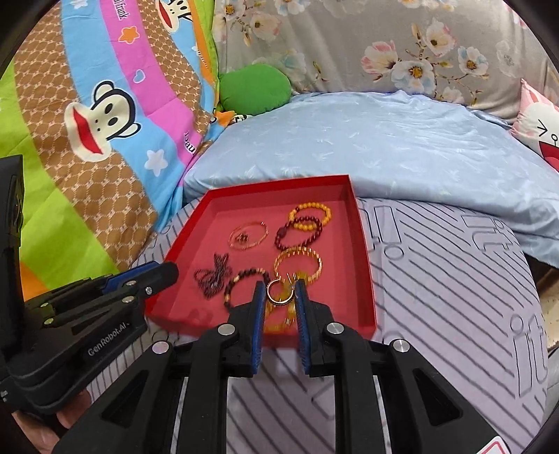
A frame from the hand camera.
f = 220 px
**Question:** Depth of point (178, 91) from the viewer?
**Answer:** 0.468 m.

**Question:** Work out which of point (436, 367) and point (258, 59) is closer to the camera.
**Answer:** Point (436, 367).

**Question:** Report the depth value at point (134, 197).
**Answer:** 0.344 m.

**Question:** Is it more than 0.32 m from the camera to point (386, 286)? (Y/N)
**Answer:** N.

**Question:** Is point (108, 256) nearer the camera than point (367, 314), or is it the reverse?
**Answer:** Point (367, 314).

